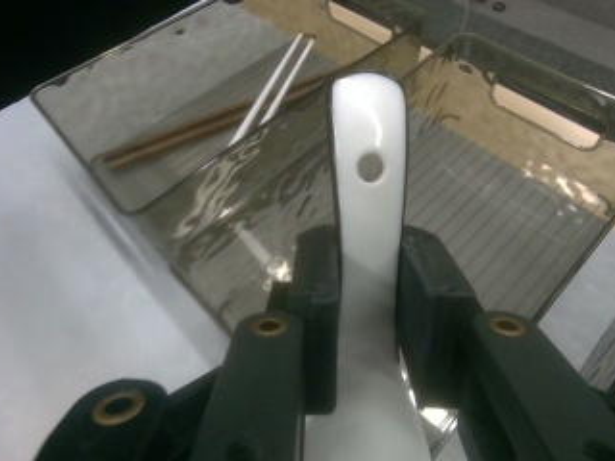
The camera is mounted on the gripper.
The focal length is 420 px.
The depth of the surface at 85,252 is 322 mm.
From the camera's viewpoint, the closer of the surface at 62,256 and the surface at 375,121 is the surface at 375,121.
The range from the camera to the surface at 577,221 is 286 mm.
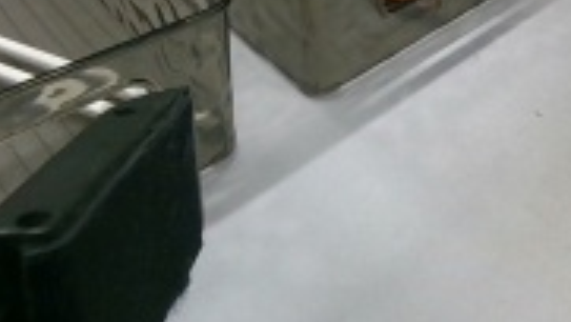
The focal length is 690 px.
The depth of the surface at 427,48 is 325 mm.
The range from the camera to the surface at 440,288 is 244 mm.
